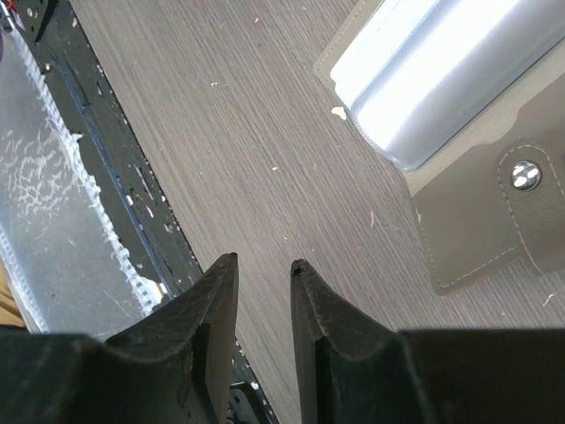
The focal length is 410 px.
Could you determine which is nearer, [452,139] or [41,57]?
[452,139]

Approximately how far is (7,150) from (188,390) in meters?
0.655

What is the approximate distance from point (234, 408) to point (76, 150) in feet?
1.040

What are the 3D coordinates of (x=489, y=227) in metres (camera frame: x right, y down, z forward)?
(0.077, 0.006, 0.155)

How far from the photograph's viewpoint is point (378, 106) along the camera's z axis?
0.203 metres

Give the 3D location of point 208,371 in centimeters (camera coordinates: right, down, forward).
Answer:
(-1.5, 3.2, 8.3)

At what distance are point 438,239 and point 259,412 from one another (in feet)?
0.840

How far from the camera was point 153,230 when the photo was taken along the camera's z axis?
15.57 inches

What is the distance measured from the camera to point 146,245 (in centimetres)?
40.5

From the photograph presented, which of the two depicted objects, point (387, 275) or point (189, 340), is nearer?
point (189, 340)

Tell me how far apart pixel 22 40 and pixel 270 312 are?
425 mm

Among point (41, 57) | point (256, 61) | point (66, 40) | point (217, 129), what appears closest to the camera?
point (256, 61)

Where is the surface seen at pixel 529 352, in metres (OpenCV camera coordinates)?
(0.020, 0.012, 0.034)

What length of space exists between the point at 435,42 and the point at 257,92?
12.4cm

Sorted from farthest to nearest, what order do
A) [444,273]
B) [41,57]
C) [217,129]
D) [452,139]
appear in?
[41,57], [217,129], [452,139], [444,273]

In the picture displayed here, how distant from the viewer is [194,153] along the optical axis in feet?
1.076

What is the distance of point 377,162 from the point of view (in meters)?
0.233

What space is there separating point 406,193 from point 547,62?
87mm

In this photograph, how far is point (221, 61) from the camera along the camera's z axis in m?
0.286

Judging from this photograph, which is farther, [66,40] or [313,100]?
[66,40]

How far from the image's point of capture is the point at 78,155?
1.463 feet

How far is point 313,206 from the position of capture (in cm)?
26.8

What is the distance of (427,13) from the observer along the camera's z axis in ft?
0.608
